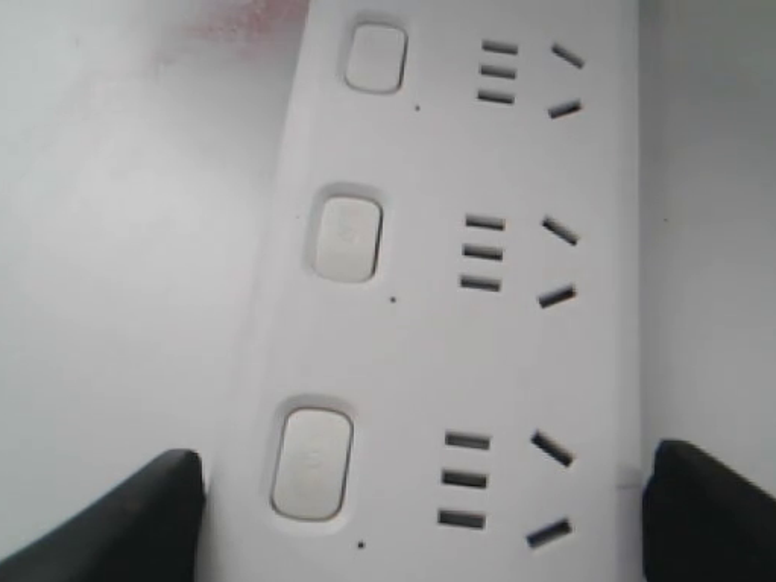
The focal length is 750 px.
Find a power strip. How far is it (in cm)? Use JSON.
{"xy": [436, 350], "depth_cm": 11.8}
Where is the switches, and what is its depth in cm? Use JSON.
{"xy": [346, 234], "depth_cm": 12.5}
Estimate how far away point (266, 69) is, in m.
0.183
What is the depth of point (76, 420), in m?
0.149
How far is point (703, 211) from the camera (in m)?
0.179
